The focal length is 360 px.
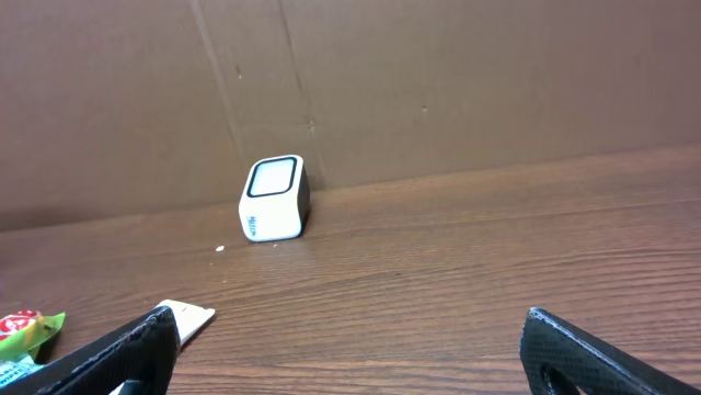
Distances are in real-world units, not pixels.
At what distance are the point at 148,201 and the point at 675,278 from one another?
83.2 centimetres

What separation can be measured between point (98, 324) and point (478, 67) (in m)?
0.632

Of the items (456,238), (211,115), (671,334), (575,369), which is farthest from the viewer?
(211,115)

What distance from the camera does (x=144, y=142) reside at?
2.236 feet

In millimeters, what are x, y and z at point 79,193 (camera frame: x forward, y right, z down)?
(755, -575, -5)

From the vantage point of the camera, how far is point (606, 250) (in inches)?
14.69

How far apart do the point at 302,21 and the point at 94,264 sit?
1.697 feet

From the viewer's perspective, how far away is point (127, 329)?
77 mm

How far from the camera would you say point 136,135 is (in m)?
0.678

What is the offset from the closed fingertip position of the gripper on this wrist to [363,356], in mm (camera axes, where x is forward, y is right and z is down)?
(218, 14, 106)

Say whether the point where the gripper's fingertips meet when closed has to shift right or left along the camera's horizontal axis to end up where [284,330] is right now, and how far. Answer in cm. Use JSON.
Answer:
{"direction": "left", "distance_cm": 6.4}

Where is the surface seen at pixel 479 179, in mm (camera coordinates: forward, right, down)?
(585, 218, -27)

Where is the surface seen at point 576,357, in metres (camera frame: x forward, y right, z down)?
(0.072, 0.047, 0.033)

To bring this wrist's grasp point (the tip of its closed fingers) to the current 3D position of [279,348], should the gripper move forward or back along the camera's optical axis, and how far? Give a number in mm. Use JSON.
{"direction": "forward", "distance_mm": 245}

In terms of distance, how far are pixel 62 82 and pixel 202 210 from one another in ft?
1.121

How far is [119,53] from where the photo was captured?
613 millimetres

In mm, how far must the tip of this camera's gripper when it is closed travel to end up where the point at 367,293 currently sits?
301

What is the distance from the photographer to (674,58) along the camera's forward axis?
0.509 m

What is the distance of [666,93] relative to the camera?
1.737 ft

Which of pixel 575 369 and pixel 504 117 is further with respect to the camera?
pixel 504 117

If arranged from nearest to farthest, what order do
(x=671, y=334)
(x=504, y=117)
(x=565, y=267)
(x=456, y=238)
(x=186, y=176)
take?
(x=671, y=334)
(x=565, y=267)
(x=456, y=238)
(x=504, y=117)
(x=186, y=176)

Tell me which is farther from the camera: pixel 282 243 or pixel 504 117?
pixel 504 117

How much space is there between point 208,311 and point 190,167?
0.380m

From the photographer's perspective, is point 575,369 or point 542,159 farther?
point 542,159

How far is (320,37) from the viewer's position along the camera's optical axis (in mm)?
562

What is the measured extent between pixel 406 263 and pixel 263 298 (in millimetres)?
173

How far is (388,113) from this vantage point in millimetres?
599
